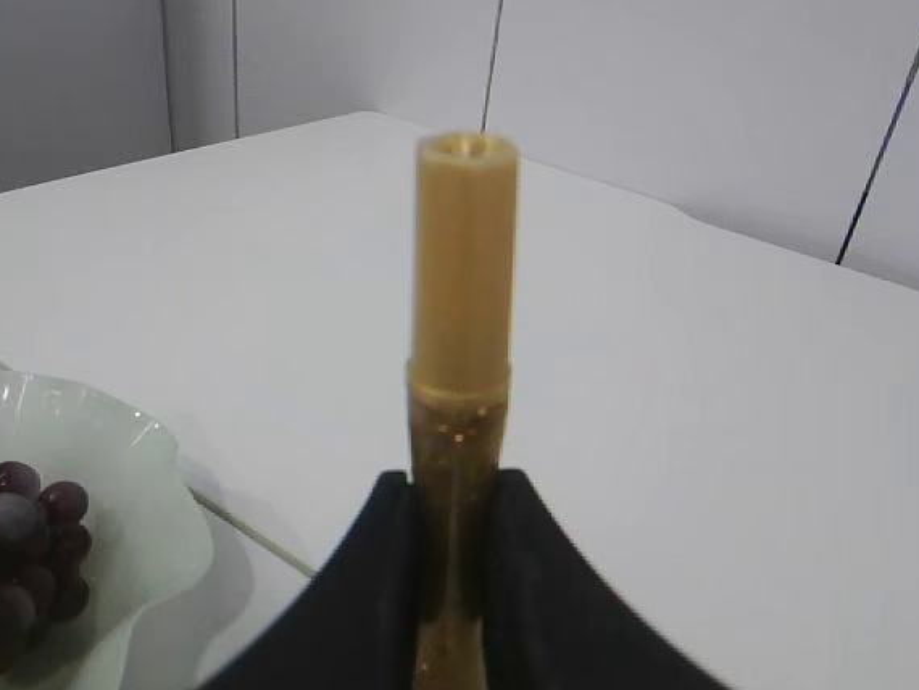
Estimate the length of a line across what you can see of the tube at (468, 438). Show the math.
Actual size ≈ 1.2 cm
Edge pixels: (410, 437), (502, 440)
Apparent size = √((502 - 410)² + (440 - 437)²) = 92 px
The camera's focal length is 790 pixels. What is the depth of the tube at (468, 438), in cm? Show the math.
Distance from the camera = focal length × actual size / apparent size = 790 × 1.2 / 92 = 10.3 cm
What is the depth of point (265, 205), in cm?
69.8
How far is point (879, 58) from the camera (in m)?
0.67
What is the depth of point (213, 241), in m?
0.62
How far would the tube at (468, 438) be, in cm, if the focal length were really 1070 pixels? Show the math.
Distance from the camera = focal length × actual size / apparent size = 1070 × 1.2 / 92 = 14.0 cm
